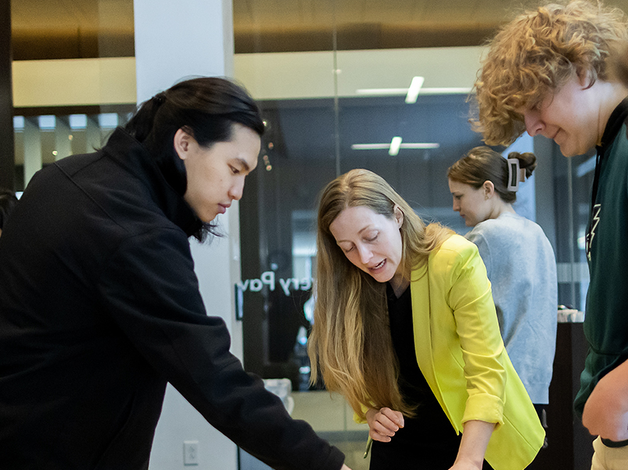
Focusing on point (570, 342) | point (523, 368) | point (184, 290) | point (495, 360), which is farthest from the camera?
point (570, 342)

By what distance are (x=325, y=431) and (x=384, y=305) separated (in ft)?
8.77

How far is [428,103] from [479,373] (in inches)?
125

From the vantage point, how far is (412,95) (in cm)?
505

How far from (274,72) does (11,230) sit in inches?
129

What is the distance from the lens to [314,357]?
253 centimetres

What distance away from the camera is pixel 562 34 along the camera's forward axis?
1656mm

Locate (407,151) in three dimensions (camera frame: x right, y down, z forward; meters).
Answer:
(0.50, -0.43, 4.99)

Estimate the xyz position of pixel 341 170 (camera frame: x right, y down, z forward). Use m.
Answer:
(0.15, -0.33, 4.93)

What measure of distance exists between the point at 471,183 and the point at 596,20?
1.99m

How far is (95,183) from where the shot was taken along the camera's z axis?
69.3 inches

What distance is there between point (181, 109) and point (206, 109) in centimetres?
5

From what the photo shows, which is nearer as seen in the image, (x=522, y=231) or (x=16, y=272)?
(x=16, y=272)

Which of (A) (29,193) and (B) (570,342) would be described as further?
(B) (570,342)

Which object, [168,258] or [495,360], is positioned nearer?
[168,258]

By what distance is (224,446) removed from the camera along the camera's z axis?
3.90 meters

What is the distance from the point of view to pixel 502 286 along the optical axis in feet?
11.2

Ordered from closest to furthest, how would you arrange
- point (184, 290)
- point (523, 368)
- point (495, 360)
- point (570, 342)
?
point (184, 290), point (495, 360), point (523, 368), point (570, 342)

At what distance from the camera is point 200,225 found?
6.42 ft

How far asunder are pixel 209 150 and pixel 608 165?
0.76 meters

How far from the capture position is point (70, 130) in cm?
606

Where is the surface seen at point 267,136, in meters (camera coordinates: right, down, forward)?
(-0.23, -0.50, 4.89)

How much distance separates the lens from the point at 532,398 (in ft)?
10.8
